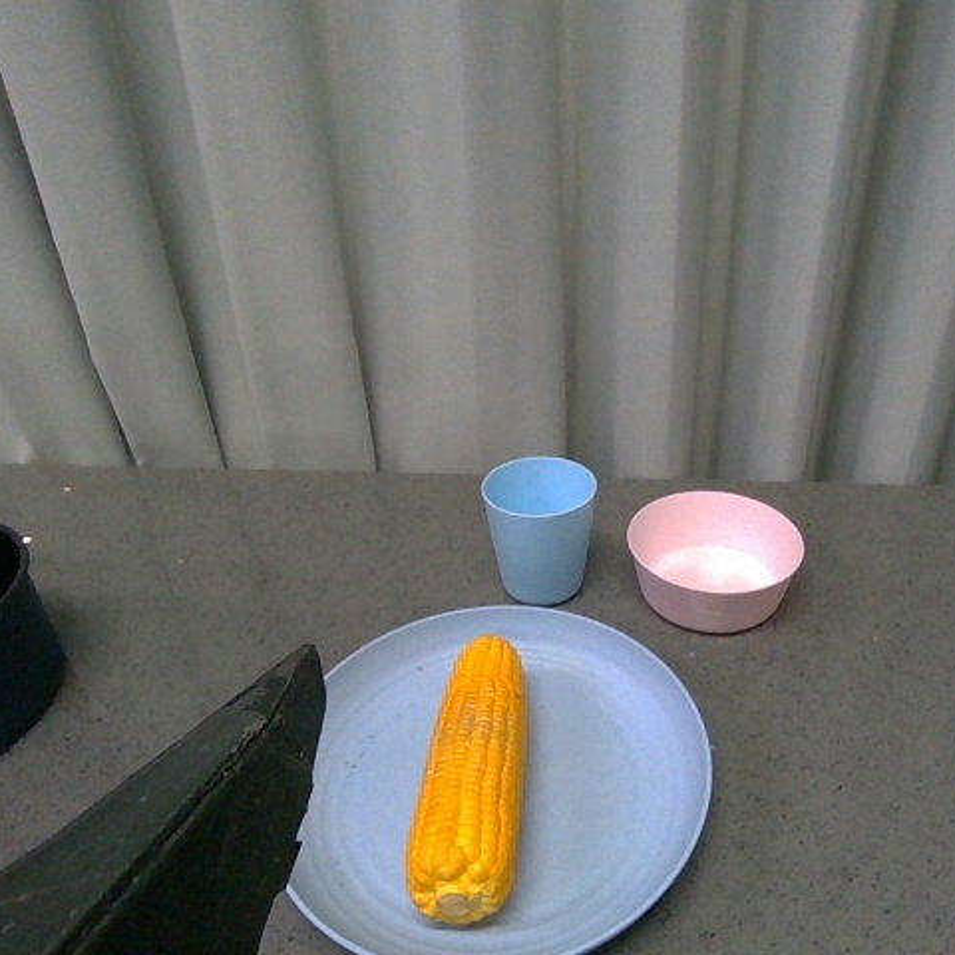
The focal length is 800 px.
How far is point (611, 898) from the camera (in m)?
0.357
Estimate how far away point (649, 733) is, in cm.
44.0
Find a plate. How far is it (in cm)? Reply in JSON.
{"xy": [619, 747], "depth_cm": 43.9}
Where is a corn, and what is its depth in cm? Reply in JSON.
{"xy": [460, 850], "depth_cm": 33.6}
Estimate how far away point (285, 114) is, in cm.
55.8
